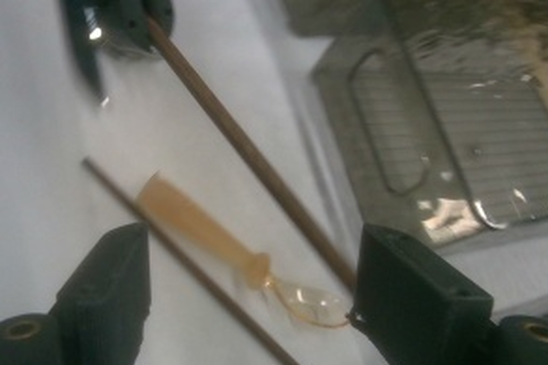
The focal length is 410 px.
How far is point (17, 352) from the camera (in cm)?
6.0
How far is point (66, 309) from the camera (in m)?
0.07
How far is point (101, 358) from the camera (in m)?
0.07
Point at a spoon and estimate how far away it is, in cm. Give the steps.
Position in the image: (315, 306)
Opposite edges: (142, 189), (344, 325)
Apparent span = √((344 - 142)² + (325 - 189)²) = 244 px
Real span ≈ 13.6 cm
Depth = focal length · real span / apparent span = 410 · 13.6 / 244 = 22.9 cm
